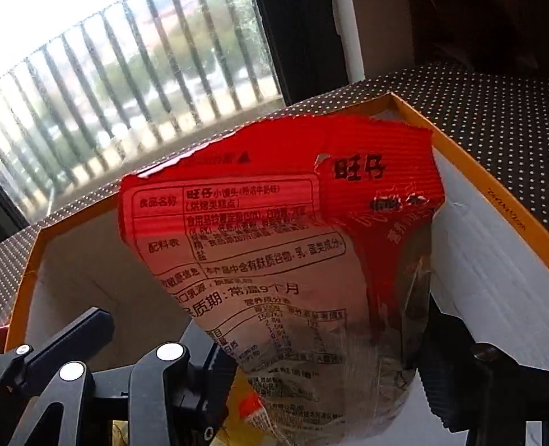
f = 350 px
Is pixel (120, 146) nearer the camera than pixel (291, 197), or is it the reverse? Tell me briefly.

That would be pixel (291, 197).

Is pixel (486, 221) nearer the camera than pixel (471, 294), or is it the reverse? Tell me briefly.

That would be pixel (486, 221).

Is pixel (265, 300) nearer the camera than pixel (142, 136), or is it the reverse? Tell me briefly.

That would be pixel (265, 300).

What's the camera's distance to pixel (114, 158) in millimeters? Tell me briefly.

Depth: 660 millimeters.

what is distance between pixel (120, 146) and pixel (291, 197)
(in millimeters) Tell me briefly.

That's roughly 677 millimeters.

